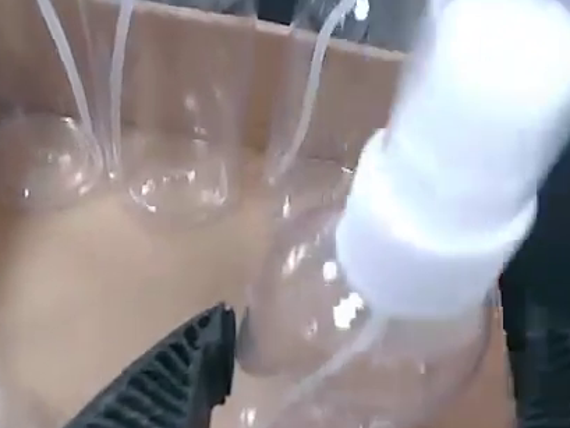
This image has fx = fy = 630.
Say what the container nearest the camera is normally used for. It is used to hold a liquid and dispense it as a spray.
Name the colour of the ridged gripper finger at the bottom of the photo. Black
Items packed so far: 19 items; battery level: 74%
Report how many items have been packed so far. 19 items have been packed so far.
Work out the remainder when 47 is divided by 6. 5
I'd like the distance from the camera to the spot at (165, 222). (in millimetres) The depth is 201mm.
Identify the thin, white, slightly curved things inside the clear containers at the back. Dip tubes
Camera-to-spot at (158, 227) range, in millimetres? Its depth is about 201mm.
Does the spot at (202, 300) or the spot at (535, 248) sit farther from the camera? The spot at (535, 248) is farther.
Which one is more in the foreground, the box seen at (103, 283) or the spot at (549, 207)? The box seen at (103, 283) is nearer the lens.
